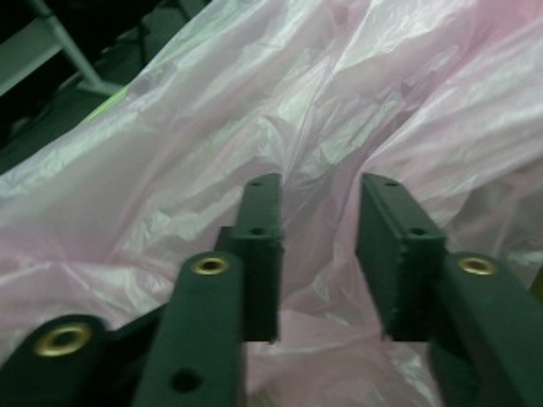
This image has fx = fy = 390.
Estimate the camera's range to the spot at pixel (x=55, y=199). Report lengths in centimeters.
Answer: The spot at pixel (x=55, y=199) sits about 16.3 cm away.
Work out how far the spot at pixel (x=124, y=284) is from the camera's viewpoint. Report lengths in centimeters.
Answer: Around 15.5 cm.
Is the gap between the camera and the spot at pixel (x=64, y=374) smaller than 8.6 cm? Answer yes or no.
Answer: Yes.
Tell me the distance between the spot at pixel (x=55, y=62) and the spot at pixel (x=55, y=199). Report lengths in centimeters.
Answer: Approximately 207.5 cm.
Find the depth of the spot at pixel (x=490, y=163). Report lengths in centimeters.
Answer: 12.5 cm from the camera.
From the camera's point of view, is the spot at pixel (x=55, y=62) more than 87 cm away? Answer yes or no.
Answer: Yes.
